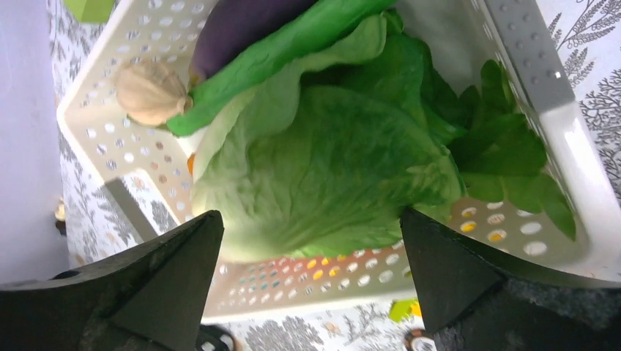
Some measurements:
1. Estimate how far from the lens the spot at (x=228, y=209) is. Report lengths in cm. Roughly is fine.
17
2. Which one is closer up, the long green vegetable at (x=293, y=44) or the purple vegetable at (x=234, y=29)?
long green vegetable
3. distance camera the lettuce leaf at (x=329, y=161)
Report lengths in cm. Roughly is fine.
13
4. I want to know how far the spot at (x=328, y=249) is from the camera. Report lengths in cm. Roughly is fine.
18
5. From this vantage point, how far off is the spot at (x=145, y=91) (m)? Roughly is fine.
0.22
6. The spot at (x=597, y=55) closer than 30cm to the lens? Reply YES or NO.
YES
